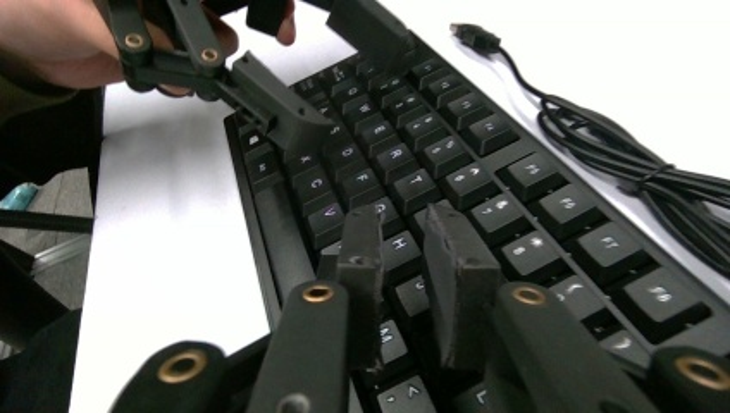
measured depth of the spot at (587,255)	11.8 cm
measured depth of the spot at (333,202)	16.1 cm
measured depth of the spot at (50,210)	128.3 cm
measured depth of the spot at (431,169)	16.0 cm
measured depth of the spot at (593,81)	19.4 cm
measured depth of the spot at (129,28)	13.1 cm
